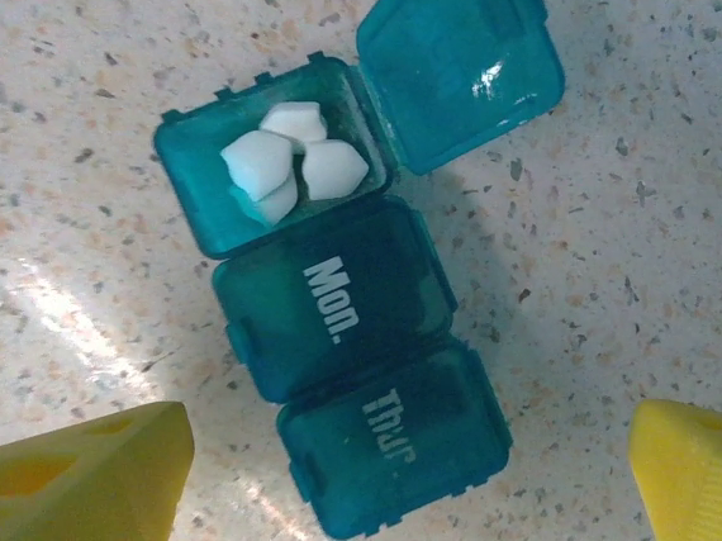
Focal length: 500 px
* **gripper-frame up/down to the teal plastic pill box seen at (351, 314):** 2 cm up.
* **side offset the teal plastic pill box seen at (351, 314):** 1 cm left.
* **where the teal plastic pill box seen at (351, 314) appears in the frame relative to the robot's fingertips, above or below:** Above.
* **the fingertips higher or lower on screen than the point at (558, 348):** Lower.
